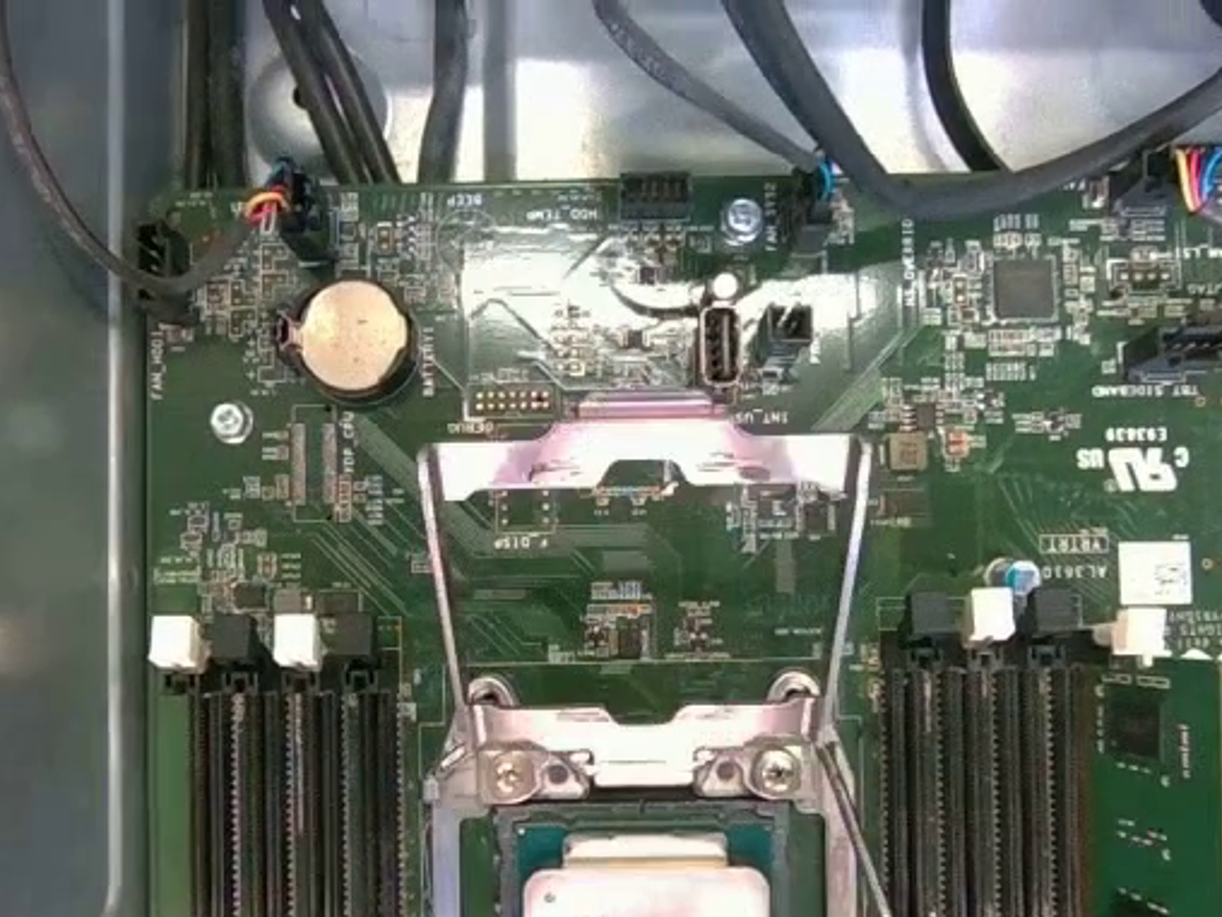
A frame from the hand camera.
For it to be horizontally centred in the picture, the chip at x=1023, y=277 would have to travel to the left.
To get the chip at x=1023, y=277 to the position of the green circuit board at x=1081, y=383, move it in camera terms 1 cm right, 2 cm down and 0 cm back.
